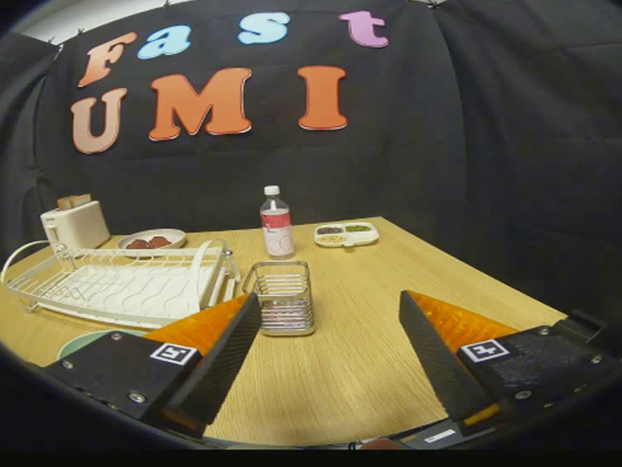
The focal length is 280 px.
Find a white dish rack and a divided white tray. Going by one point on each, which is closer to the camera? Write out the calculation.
White dish rack: at (119, 282), depth ≈ 39.9 cm
Divided white tray: at (347, 232), depth ≈ 68.2 cm
Comparison: 39.9 < 68.2
Answer: white dish rack
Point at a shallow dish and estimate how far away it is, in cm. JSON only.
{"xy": [152, 239], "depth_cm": 65.0}
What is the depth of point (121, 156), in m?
0.752
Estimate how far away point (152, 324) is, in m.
0.272
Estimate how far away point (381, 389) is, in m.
0.196
